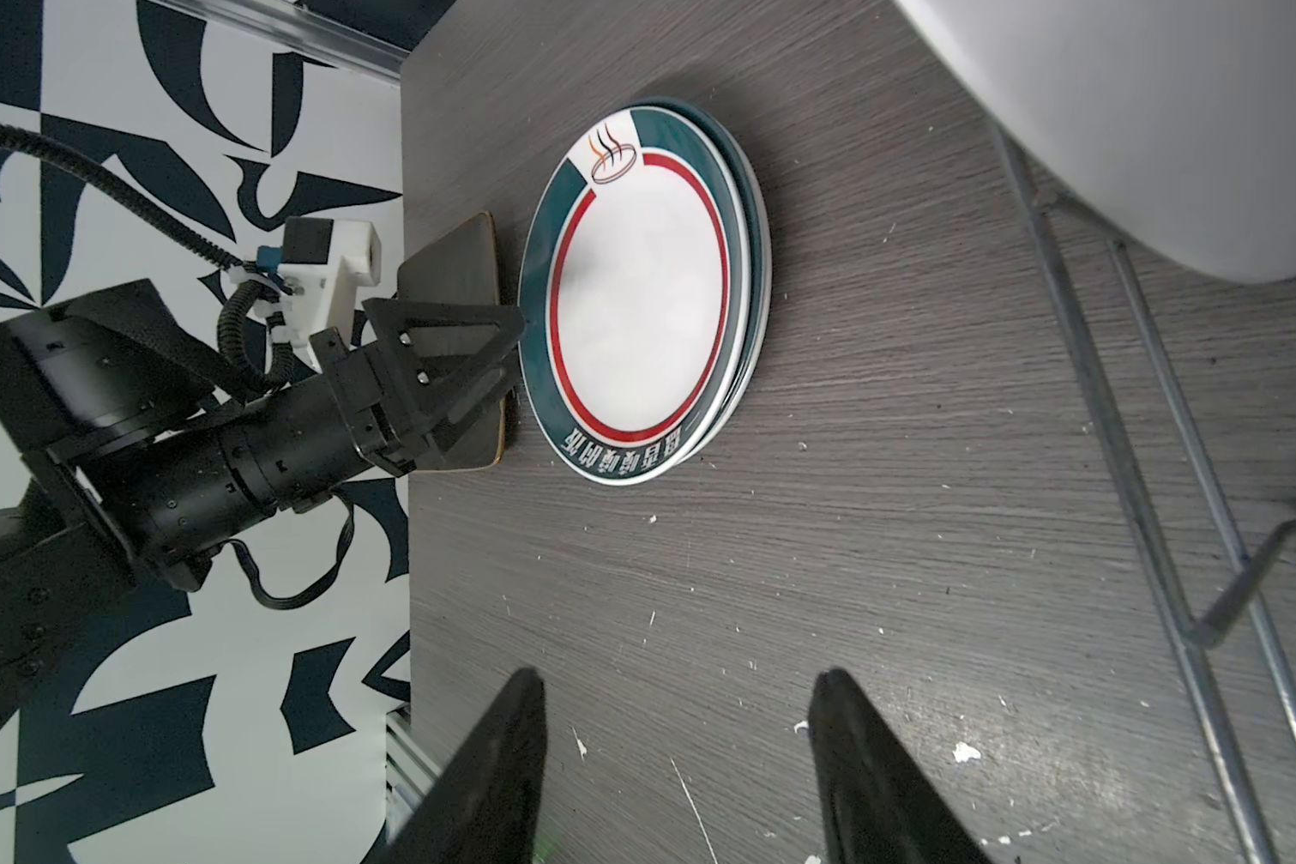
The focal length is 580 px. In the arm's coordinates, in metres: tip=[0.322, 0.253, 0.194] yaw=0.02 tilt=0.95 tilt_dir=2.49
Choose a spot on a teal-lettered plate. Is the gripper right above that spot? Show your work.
Teal-lettered plate: at (635, 280)
Spot straight below the gripper: (1028, 534)
Error right in the image ~ -0.211 m
Error up in the image ~ 0.119 m
Image right, in the arm's axes = (cos(yaw), sin(yaw)) = (cos(0.02), sin(0.02)) = (1.000, 0.020)
Image up, in the arm's axes = (-sin(yaw), cos(yaw)) = (-0.020, 1.000)
Move = error right * image right + error up * image up = -0.211 * (1.000, 0.020) + 0.119 * (-0.020, 1.000) = (-0.213, 0.115) m
New position = tip + move = (0.322, 0.253) + (-0.213, 0.115) = (0.109, 0.368) m
Length of the move = sqrt((-0.213)**2 + 0.115**2) = 0.242 m
Lined up (within 0.02 m)? 0.242 >= 0.02, so no
